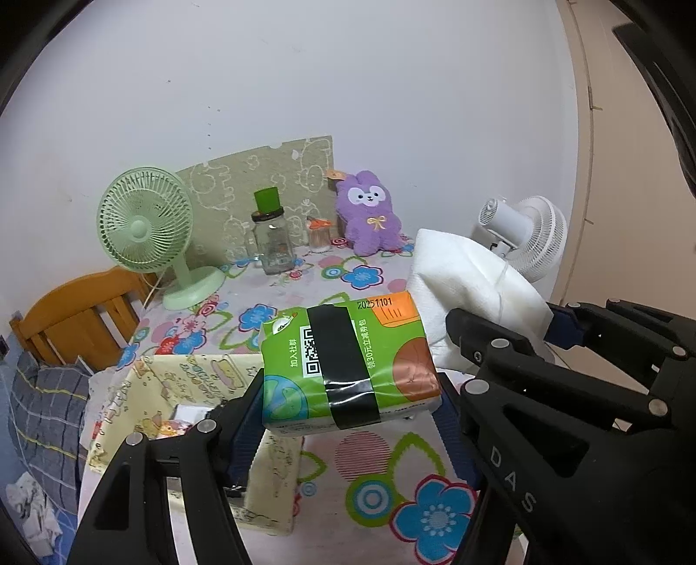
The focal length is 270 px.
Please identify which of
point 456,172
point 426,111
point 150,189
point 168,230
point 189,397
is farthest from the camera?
point 456,172

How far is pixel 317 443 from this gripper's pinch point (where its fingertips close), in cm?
17.8

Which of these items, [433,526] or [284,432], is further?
[433,526]

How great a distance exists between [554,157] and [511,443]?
123.0cm

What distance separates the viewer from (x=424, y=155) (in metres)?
0.66

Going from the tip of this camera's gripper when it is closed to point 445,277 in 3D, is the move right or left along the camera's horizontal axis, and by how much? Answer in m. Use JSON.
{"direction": "right", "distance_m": 0.046}

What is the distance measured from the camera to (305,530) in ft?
0.59

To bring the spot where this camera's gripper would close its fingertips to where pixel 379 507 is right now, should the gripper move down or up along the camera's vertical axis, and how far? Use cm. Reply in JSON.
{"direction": "down", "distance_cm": 15.5}

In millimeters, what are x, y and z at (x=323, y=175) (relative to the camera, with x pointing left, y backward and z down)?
(70, -630, -329)

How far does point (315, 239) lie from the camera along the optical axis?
63.9 cm

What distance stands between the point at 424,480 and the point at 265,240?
51.2cm

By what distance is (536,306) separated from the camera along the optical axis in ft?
0.34

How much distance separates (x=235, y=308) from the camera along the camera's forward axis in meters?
0.49

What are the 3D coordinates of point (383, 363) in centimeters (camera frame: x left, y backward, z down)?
(-1.3, -10.3, 2.3)

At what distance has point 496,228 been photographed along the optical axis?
66.6 centimetres

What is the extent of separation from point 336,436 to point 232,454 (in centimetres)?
22.5

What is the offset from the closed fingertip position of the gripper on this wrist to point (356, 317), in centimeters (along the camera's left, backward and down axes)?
(-0.3, 1.5, -2.9)

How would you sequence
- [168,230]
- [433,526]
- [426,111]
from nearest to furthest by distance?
[433,526] < [168,230] < [426,111]

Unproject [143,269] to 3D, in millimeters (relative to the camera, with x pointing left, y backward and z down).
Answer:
(416, -416, -69)

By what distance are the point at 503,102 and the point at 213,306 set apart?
3.424 feet

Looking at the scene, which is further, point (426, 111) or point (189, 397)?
point (426, 111)

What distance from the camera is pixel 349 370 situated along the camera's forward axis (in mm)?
102

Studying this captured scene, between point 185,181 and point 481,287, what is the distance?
702mm

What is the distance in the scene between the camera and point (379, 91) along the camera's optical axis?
52.9 cm

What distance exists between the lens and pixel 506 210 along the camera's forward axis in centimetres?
62.8

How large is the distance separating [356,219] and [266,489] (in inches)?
21.89
